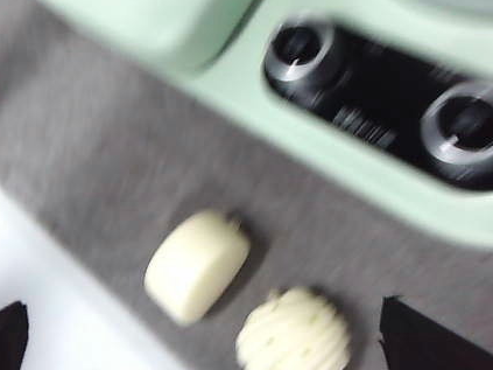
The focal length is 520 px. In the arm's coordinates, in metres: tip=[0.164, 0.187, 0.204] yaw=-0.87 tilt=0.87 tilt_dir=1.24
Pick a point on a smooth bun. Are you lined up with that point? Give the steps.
Smooth bun: at (195, 264)
Going straight down, the gripper lands at: (383, 354)
Gap right in the image ≈ -0.087 m
Gap up in the image ≈ 0.046 m
Image right, in the arm's axes = (cos(yaw), sin(yaw)) = (cos(-0.87), sin(-0.87)) = (0.645, -0.764)
Image up, in the arm's axes = (-sin(yaw), cos(yaw)) = (0.764, 0.645)
Move = gap right × image right + gap up × image up = -0.087 × (0.645, -0.764) + 0.046 × (0.764, 0.645) = (-0.021, 0.096) m
Goal = tip + move = (0.164, 0.187) + (-0.021, 0.096) = (0.143, 0.283) m
Distance to move = √((-0.021)² + 0.096²) = 0.098 m
Lined up (within 0.02 m)? 0.098 ≥ 0.02, so no
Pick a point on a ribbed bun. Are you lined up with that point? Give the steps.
Ribbed bun: at (293, 344)
Going straight down, the gripper lands at: (383, 354)
Gap right in the image ≈ -0.038 m
Gap up in the image ≈ 0.003 m
Image right, in the arm's axes = (cos(yaw), sin(yaw)) = (cos(-0.87), sin(-0.87)) = (0.645, -0.764)
Image up, in the arm's axes = (-sin(yaw), cos(yaw)) = (0.764, 0.645)
Move = gap right × image right + gap up × image up = -0.038 × (0.645, -0.764) + 0.003 × (0.764, 0.645) = (-0.022, 0.031) m
Goal = tip + move = (0.164, 0.187) + (-0.022, 0.031) = (0.142, 0.218) m
Distance to move = √((-0.022)² + 0.031²) = 0.038 m
Lined up (within 0.02 m)? 0.038 ≥ 0.02, so no
